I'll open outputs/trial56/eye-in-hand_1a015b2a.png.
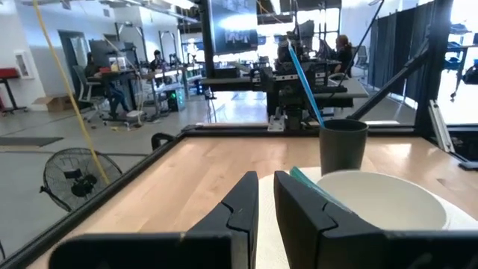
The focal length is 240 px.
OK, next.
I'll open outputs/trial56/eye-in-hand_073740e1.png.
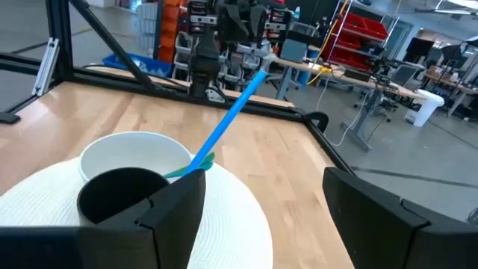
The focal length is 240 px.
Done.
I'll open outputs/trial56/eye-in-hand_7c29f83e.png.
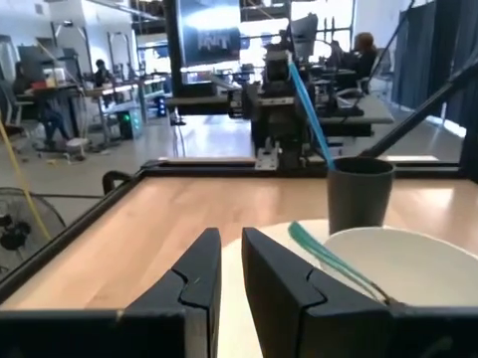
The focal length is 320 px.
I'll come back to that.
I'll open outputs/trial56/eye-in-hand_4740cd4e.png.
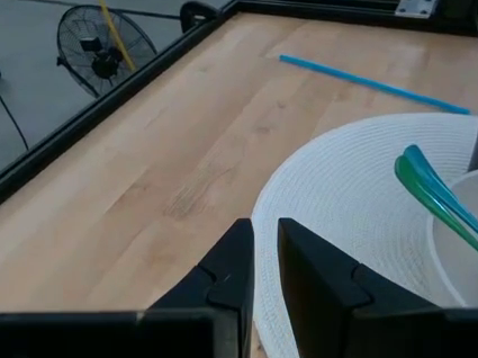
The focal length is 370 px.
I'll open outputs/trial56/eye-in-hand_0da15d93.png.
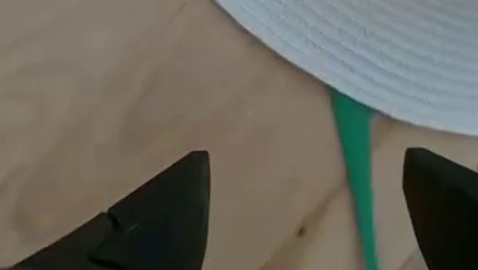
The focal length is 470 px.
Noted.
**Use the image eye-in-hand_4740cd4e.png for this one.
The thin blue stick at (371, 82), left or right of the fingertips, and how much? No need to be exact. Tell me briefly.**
172 millimeters to the right, approximately.

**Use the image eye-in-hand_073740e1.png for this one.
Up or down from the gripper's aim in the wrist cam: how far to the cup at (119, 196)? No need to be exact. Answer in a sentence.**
It's 86 millimeters down.

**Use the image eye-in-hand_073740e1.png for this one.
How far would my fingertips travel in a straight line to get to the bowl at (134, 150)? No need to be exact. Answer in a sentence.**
That's about 332 millimeters.

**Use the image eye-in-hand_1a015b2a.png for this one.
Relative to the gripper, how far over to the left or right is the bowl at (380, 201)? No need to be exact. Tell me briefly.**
189 millimeters to the right, approximately.

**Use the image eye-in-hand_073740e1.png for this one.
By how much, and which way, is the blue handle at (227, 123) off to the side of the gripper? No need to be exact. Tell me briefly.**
Probably 20 millimeters to the left.

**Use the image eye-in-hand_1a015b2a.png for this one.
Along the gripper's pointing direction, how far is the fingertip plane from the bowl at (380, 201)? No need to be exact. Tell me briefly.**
Approximately 195 millimeters.

